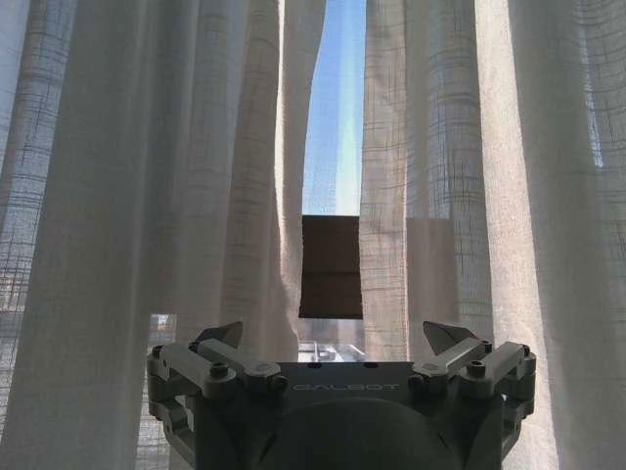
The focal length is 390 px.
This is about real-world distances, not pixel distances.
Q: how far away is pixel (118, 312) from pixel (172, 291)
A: Roughly 5.6 cm.
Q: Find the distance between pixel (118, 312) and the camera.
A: 39.3 cm from the camera.
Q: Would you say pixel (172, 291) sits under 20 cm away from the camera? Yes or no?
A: no
